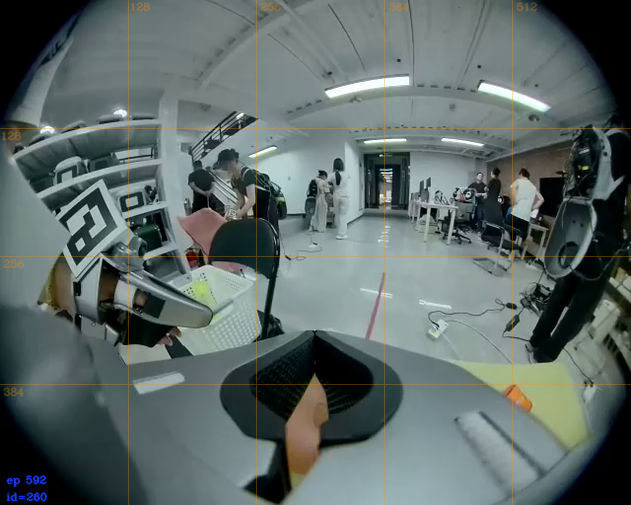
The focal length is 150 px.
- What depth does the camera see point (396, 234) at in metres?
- 3.07 m
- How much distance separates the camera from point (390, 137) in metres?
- 3.29 m
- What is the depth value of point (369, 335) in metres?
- 0.89 m
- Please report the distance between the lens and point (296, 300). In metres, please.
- 1.30 m
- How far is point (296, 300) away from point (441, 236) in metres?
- 3.50 m
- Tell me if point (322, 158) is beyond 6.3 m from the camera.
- No
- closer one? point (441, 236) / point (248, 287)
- Point (248, 287)
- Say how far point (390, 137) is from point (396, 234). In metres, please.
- 2.90 m
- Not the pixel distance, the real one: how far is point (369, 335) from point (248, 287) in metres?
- 0.85 m
